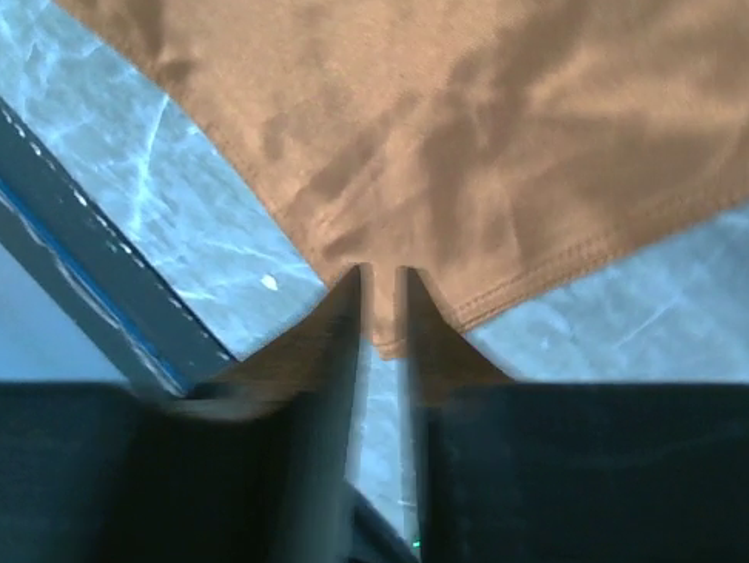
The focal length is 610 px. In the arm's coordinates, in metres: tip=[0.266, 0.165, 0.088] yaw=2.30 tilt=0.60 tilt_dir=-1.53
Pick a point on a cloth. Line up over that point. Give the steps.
Cloth: pixel (489, 64)
Spot straight below the gripper: (492, 166)
Error right in the image ≈ -0.003 m
Error up in the image ≈ 0.035 m
Image right, in the arm's axes = (cos(yaw), sin(yaw)) = (cos(2.30), sin(2.30)) = (-0.666, 0.746)
Image up, in the arm's axes = (-sin(yaw), cos(yaw)) = (-0.746, -0.666)
Move = error right × image right + error up × image up = -0.003 × (-0.666, 0.746) + 0.035 × (-0.746, -0.666) = (-0.024, -0.026) m
New position = tip + move = (0.266, 0.165) + (-0.024, -0.026) = (0.242, 0.139) m
Distance to move = √((-0.024)² + (-0.026)²) = 0.035 m
Lined up already (within 0.02 m)? 0.035 ≥ 0.02, so no
